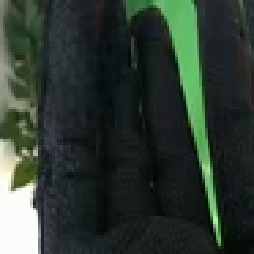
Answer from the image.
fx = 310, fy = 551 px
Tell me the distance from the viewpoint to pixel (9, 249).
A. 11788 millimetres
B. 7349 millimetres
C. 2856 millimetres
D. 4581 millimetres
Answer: C
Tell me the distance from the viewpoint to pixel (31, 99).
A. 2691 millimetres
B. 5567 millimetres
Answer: A
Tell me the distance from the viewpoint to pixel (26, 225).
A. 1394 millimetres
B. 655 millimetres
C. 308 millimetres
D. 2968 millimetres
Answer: D
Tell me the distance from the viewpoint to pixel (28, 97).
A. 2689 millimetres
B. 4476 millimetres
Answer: A
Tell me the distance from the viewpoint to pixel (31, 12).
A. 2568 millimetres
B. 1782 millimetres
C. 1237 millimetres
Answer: A
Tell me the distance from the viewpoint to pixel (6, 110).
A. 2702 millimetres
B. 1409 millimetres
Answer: A
